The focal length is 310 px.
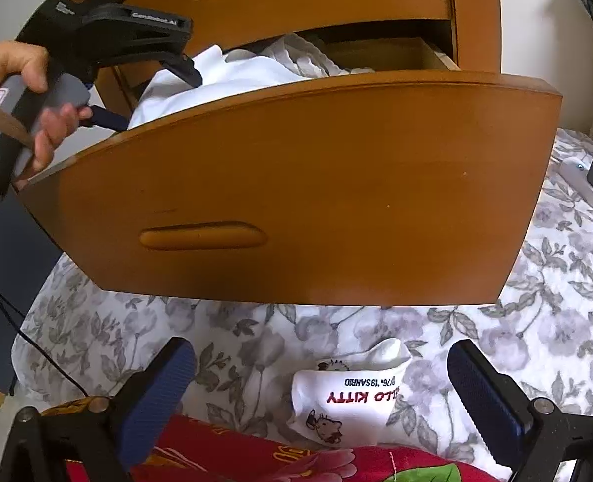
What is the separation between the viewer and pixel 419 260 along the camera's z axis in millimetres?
160

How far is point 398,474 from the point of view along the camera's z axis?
0.403ft

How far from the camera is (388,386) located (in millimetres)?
237

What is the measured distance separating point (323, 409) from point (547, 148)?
24.4cm

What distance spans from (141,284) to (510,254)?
0.289 meters

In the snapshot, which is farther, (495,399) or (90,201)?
(90,201)

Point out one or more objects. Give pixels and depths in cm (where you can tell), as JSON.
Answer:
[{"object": "white folded sock", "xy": [353, 397], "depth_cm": 23.2}, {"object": "grey floral bedspread", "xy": [586, 298]}]

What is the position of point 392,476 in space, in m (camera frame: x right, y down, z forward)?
(0.049, 0.127, 0.122)

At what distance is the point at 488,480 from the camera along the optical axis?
114mm

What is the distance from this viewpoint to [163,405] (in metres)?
0.084

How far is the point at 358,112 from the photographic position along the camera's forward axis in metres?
0.108

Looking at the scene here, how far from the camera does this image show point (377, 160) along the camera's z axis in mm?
122

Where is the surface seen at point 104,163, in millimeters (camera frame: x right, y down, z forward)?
(-115, -47, 152)

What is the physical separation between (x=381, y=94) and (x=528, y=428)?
0.389 feet

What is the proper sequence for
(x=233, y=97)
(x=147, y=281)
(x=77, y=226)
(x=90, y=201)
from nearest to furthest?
(x=233, y=97) → (x=90, y=201) → (x=77, y=226) → (x=147, y=281)

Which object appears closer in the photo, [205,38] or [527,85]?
[527,85]

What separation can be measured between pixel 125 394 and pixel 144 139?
11.9 cm

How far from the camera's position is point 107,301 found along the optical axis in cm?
46.0
